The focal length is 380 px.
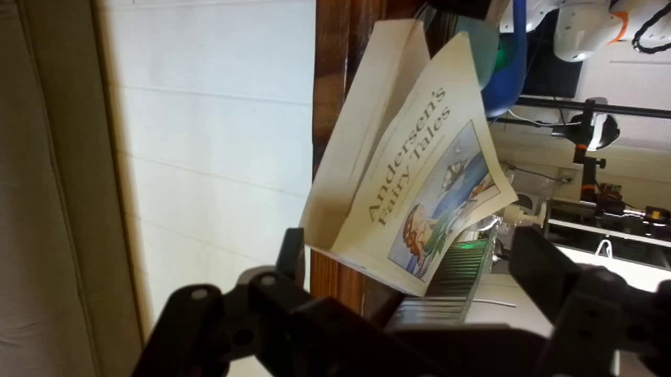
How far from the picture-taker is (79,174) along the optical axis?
421mm

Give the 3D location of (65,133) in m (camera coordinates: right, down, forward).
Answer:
(-0.284, -0.060, 0.401)

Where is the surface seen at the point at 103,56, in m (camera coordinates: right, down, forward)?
(-0.264, -0.152, 0.433)

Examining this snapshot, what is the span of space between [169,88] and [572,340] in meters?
0.414

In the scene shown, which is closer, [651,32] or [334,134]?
[334,134]

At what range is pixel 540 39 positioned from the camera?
110.6cm

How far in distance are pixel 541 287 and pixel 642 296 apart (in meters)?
0.029

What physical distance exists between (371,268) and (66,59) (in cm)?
37.9

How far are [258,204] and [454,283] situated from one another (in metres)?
0.202

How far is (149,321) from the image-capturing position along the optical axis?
0.529 m

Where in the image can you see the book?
(419,152)

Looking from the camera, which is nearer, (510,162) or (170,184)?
(170,184)

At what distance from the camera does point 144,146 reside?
442 millimetres

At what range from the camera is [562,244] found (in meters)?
2.245

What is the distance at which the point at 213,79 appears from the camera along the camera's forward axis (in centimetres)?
37.0

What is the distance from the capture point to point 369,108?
206 millimetres

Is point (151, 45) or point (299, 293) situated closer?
point (299, 293)

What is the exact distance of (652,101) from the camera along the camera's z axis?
202.2 centimetres
